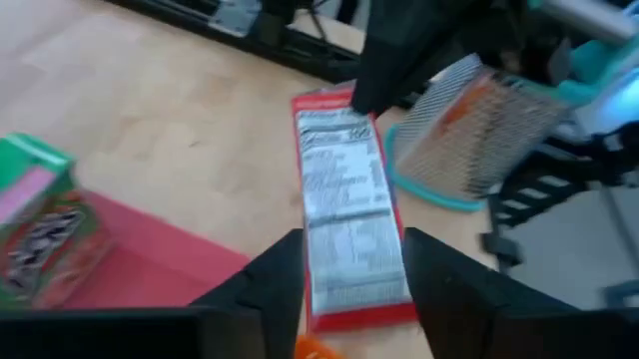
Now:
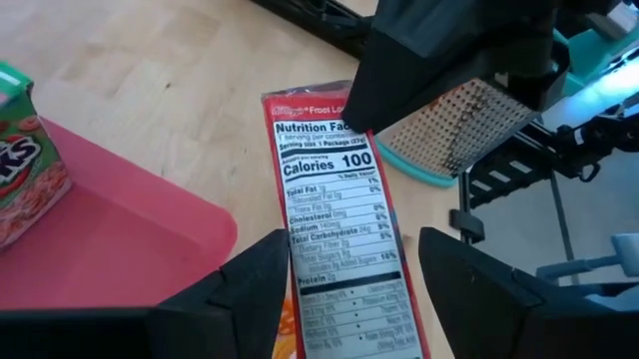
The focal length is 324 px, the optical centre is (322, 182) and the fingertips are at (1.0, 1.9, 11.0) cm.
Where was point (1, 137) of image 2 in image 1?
[52, 209]
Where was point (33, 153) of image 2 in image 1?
[79, 220]
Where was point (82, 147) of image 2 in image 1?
[119, 210]
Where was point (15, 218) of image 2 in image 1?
[63, 279]
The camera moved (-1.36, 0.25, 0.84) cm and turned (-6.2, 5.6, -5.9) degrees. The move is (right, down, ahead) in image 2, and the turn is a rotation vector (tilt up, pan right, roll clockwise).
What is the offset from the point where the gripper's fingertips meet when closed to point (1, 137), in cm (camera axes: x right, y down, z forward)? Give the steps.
Same point in image 1: (52, 209)
Lens distortion: small
Without the rotation = (52, 209) rotated by (6.2, -5.6, 5.9) degrees = (-7, 143)
Parallax in x = -7 - 1 = -8 px, too small to triangulate
Estimated depth: about 16.3 cm
Right of the camera: about -16.3 cm
Down from the camera: about -2.3 cm
From the fingertips = (right, down, depth) - fingertips = (-16.3, -2.3, 16.3) - (1.0, 1.9, 11.0) = (-17.3, -4.2, 5.3) cm
Between the fingers? no
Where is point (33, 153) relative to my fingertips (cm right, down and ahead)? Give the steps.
Same point in image 1: (79, 220)
Lens distortion: small
Without the rotation = (79, 220) rotated by (6.2, -5.6, 5.9) degrees = (25, 158)
Parallax in x = 25 - 33 = -8 px, too small to triangulate
Estimated depth: about 18.9 cm
Right of the camera: about -17.1 cm
Down from the camera: about -1.8 cm
From the fingertips = (right, down, depth) - fingertips = (-17.1, -1.8, 18.9) - (1.0, 1.9, 11.0) = (-18.1, -3.7, 7.9) cm
Between the fingers? no
